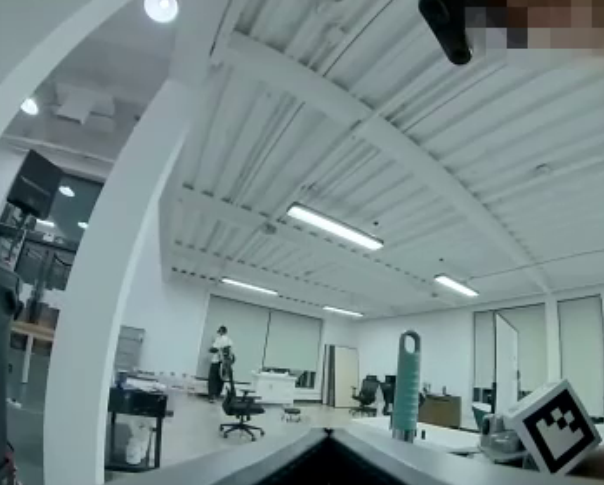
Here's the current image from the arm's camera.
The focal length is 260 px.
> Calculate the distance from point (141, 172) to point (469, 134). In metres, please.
2.188
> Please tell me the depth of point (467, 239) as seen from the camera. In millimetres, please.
3064
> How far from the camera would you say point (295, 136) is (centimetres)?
221.0
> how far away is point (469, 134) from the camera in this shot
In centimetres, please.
180.6
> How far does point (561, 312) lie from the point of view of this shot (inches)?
128.6
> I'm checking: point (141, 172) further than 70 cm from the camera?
Yes
